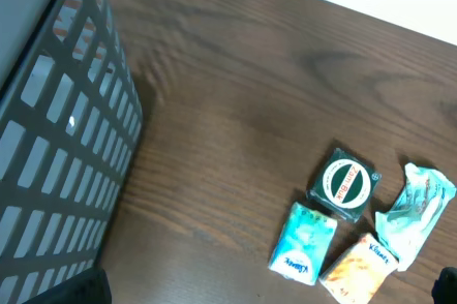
[request] you're the gripper. is the grey basket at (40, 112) less than 0.2m from your fingertips? True or false?
[reply] True
[request] Compared with the jaws, is the mint packet at (309, 229) on the left or the right?
[reply] Right
[request] how much left or right till im lined up with the yellow snack bag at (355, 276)
[reply] 0.090m right
[request] Side offset from my fingertips to the soft green-and-white packet at (403, 225)?
[reply] 0.145m right
[request] how much further forward from fingertips to the soft green-and-white packet at (403, 225)
[reply] 0.228m
[request] Along the approach axis, how far is the yellow snack bag ahead of the jaws?
[reply] 0.196m
